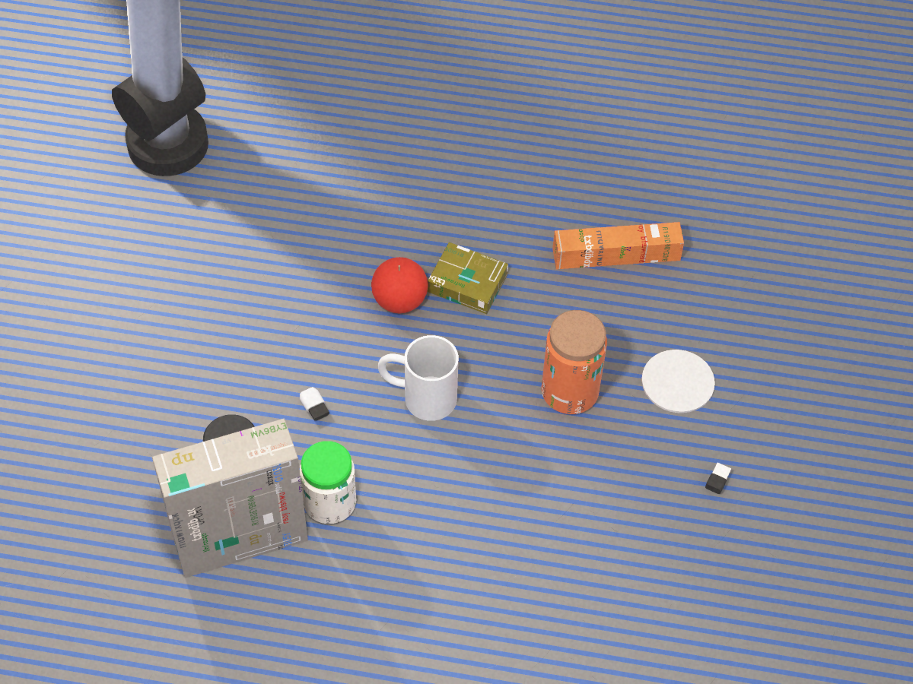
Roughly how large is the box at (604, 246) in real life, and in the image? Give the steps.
True size ≈ 18.0 cm
Edge pixels: (553, 250), (683, 240)
Apparent size = √((683 − 553)² + (250 − 240)²) = 130 px
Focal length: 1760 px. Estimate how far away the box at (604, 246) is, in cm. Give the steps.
Distance = focal length × true size ÷ apparent size = 1760 × 18.0 ÷ 130 = 243.7 cm
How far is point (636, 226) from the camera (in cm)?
242.6
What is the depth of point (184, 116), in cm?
247.4
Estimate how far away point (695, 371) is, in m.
2.35
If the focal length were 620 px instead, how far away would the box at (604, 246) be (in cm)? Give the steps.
Distance = focal length × true size ÷ apparent size = 620 × 18.0 ÷ 130 = 85.8 cm
